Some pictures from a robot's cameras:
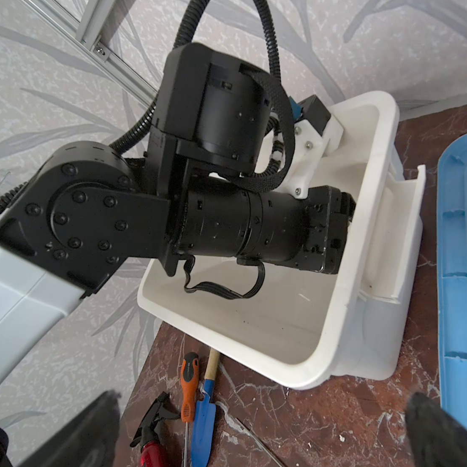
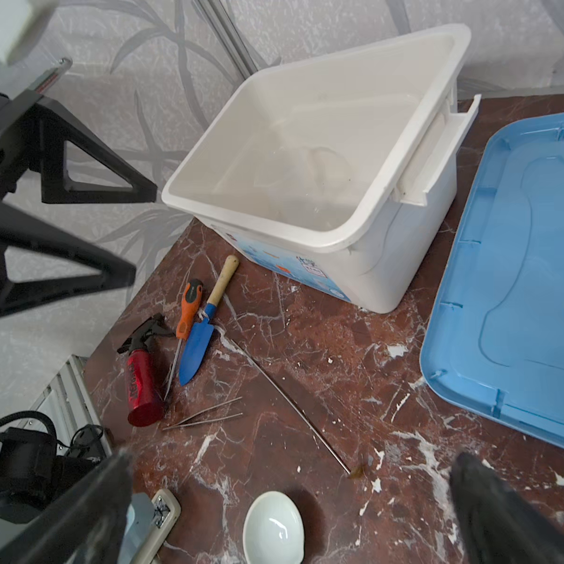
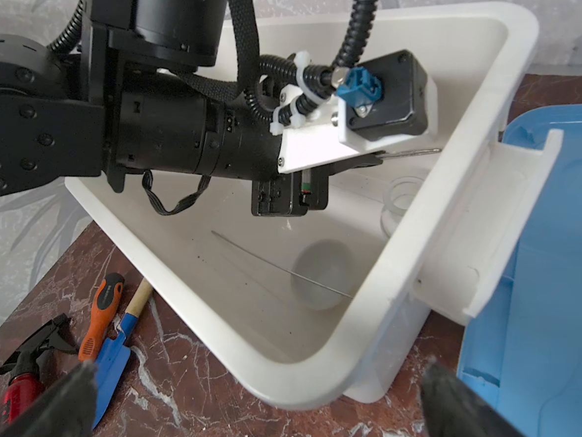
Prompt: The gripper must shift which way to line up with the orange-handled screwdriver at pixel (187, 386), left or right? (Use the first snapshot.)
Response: Left.

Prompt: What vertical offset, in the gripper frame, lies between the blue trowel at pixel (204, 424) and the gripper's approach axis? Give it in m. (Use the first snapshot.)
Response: 0.350 metres down.

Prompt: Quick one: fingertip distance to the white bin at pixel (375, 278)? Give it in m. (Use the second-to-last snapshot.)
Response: 0.230 metres.

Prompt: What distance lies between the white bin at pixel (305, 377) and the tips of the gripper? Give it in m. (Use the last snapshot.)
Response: 0.040 metres.

